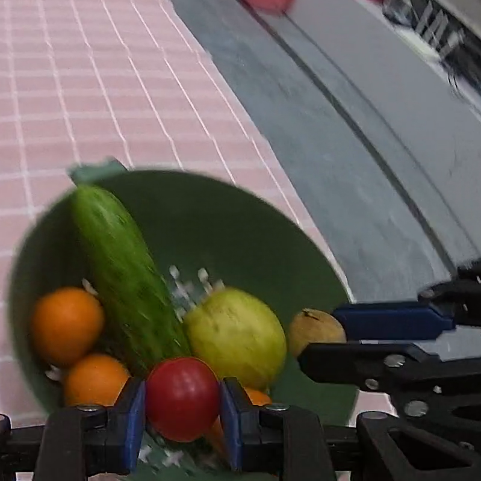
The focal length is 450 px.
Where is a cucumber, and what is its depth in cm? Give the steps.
Position in the image: (133, 294)
Edge pixels: (95, 287), (155, 264)
Apparent size = sqrt((155 - 95)^2 + (287 - 264)^2) = 64 px
Actual size ≈ 3.3 cm
Depth = focal length * actual size / apparent size = 450 * 3.3 / 64 = 23.2 cm
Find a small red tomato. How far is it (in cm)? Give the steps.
Position in the image: (180, 386)
Edge pixels: (182, 357), (182, 442)
Apparent size = 442 - 357 = 85 px
Actual size ≈ 2.8 cm
Depth = focal length * actual size / apparent size = 450 * 2.8 / 85 = 14.8 cm
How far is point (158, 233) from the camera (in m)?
0.296
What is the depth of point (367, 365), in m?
0.150
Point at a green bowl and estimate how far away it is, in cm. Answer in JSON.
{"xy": [197, 221], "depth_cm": 29.4}
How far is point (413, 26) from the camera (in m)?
1.413
